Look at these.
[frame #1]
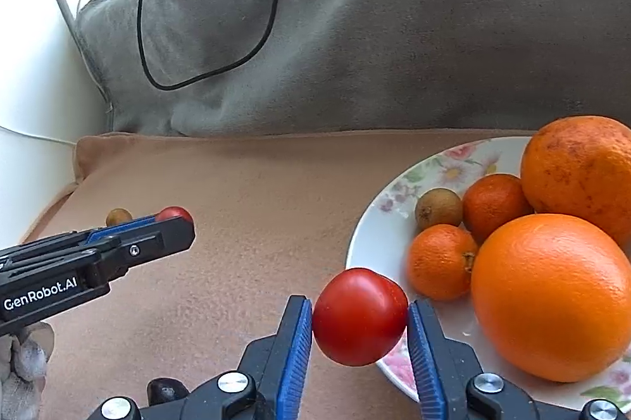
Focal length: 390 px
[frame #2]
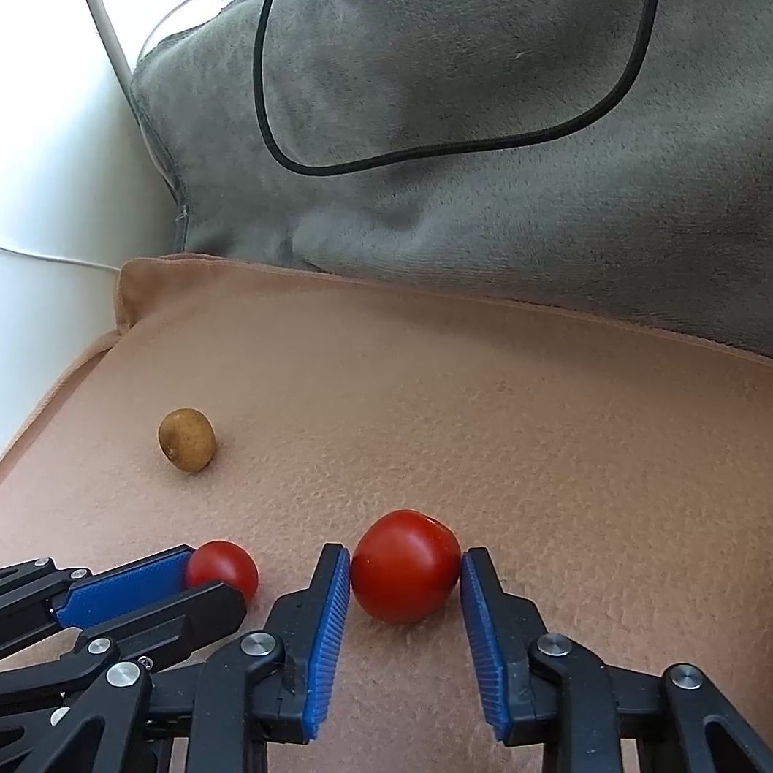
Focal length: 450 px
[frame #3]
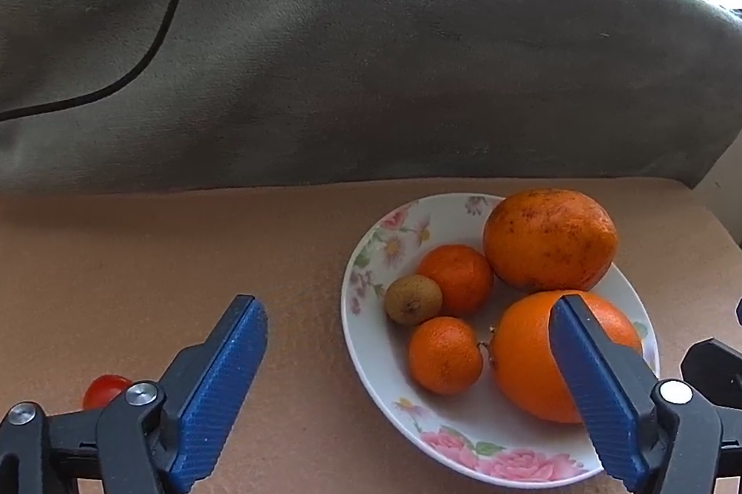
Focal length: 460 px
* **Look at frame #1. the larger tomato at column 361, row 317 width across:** 3.0 centimetres
